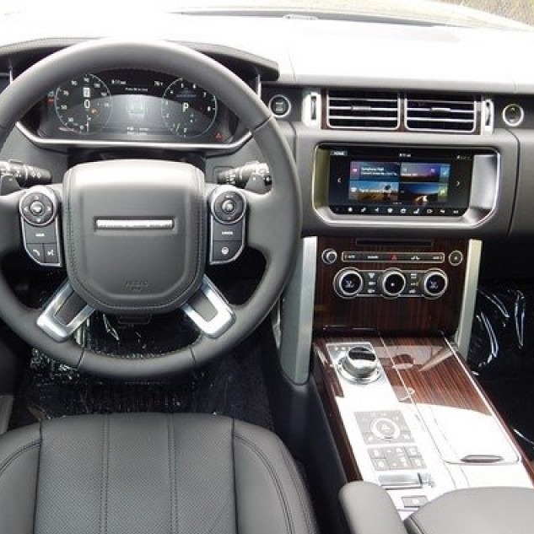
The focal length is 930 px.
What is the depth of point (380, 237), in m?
1.349
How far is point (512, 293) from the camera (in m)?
1.784
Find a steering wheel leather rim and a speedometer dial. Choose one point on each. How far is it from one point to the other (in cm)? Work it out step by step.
Steering wheel leather rim: at (3, 215), depth ≈ 109.5 cm
Speedometer dial: at (83, 104), depth ≈ 125.0 cm
Gap in the image plane ≈ 18.4 cm
Depth gap = 125.0 - 109.5 = 15.5 cm
Straight-line distance = √(gap in the image plane² + depth gap²) = √(18.4² + 15.5²) = 24.1 cm
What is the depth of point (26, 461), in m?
1.146
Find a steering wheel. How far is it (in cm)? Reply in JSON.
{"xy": [127, 221], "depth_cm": 109.4}
